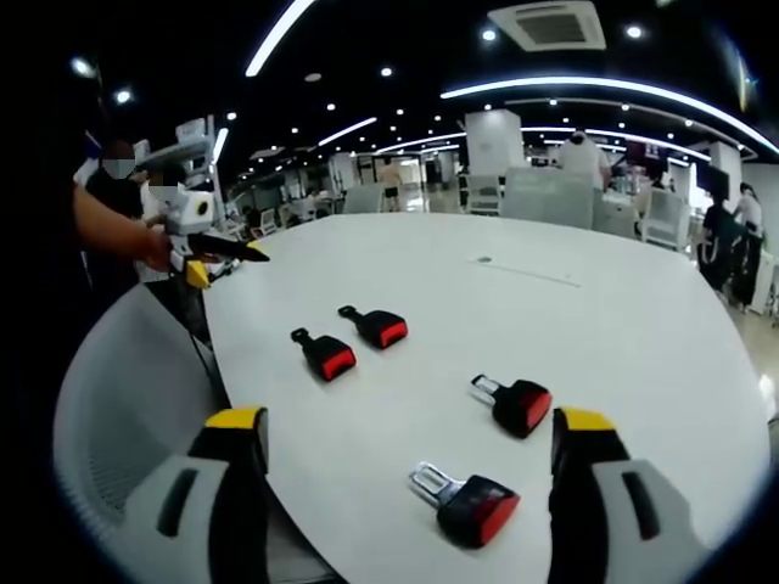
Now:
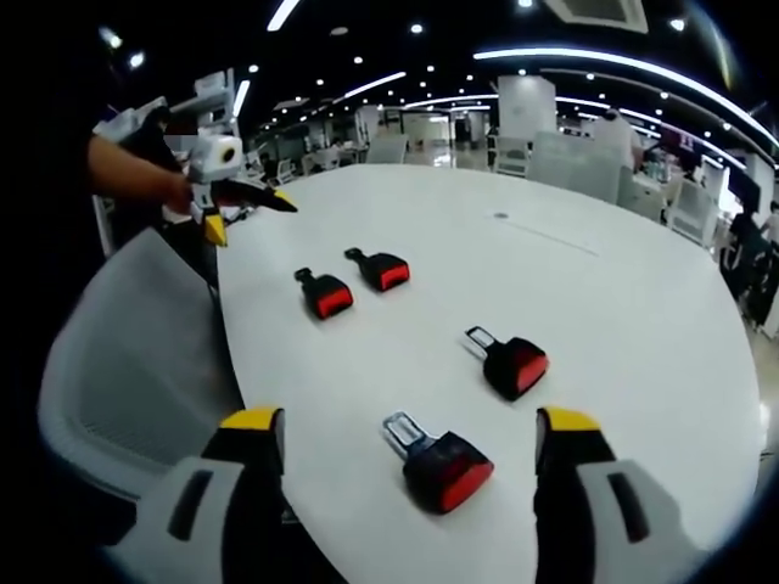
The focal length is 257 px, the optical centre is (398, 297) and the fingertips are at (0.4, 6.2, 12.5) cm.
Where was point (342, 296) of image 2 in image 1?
[345, 357]
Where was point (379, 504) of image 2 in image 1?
[415, 548]
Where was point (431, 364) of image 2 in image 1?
[443, 415]
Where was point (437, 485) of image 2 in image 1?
[472, 524]
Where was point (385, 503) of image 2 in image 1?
[421, 546]
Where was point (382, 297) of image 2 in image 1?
[383, 354]
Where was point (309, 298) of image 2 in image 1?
[312, 360]
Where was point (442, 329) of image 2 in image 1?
[447, 380]
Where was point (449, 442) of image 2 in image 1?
[476, 484]
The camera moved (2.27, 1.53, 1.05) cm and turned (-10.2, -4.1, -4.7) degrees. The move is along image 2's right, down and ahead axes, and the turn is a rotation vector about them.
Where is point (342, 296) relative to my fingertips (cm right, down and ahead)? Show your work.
In image 1: (345, 357)
Lens distortion: small
Corrected for the turn = (345, 357) rotated by (10.2, 4.1, 4.7) degrees = (362, 306)
Parallax in x = 362 - 342 = 20 px
Pixels from centre = 362 - 398 = -36 px
Depth = (focal length * move right - pixels from centre * move ahead) / parallax = (257 * 2.27 - (-36) * 1.05) / 20 = (583.39 - (-37.8)) / 20 = 621.19 / 20 = 31.1 cm
Right of the camera = (x - centre x) * depth / focal length = (342 - 398) * 31.1 / 257 = -6.8 cm
Down from the camera = (y - centre y) * depth / focal length = (296 - 297) * 31.1 / 257 = -0.1 cm
From the fingertips = (right, down, depth) - fingertips = (-6.8, -0.1, 31.1) - (0.4, 6.2, 12.5) = (-7.2, -6.3, 18.6) cm
Is that point where the fingertips would close? no
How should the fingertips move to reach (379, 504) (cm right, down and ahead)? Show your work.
In image 1: (415, 548)
Lens distortion: too large to triangulate
Depth ≈ 13.8 cm
Right of the camera ≈ -1.4 cm
Down from the camera ≈ 14.7 cm
From the fingertips = (right, down, depth) - fingertips = (-1.4, 14.7, 13.8) - (0.4, 6.2, 12.5) = (-1.8, 8.5, 1.3) cm
Is that point where the fingertips would close? no
